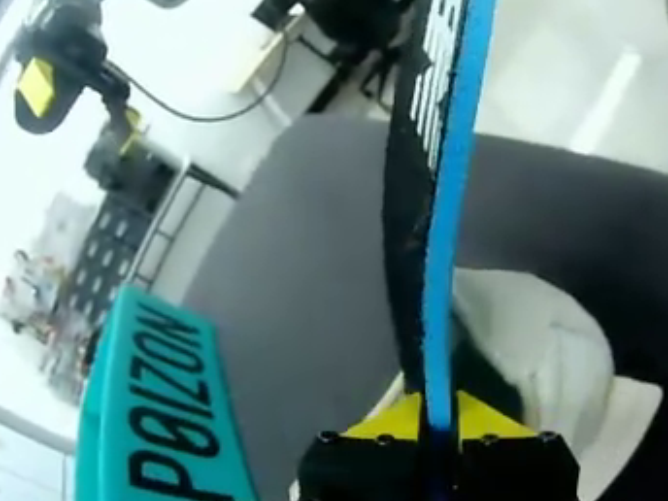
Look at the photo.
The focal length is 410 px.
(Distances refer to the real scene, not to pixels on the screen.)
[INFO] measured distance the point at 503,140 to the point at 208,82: 111.4 in
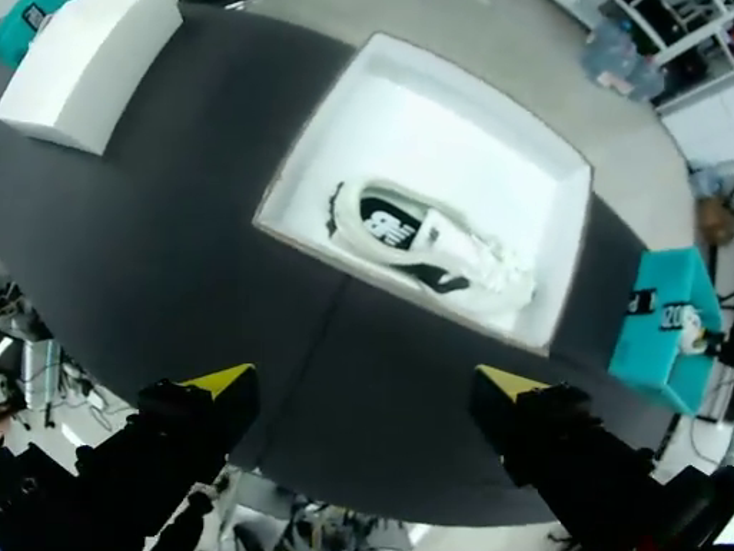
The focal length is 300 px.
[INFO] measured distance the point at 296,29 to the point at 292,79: 4.7 in
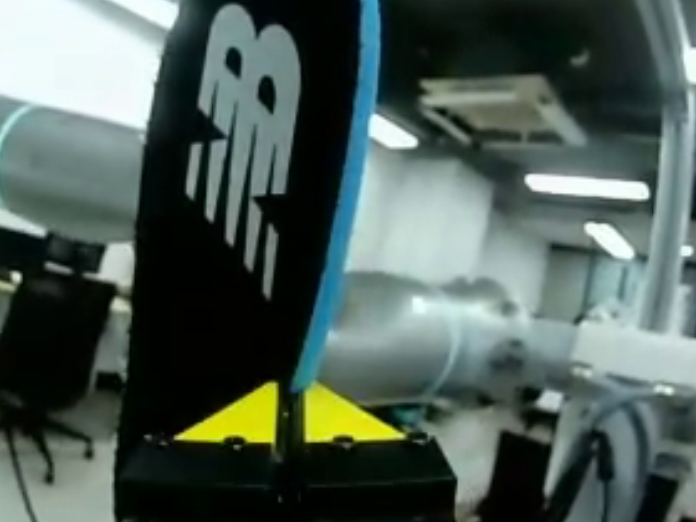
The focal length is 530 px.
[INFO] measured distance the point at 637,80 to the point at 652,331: 137.3 in
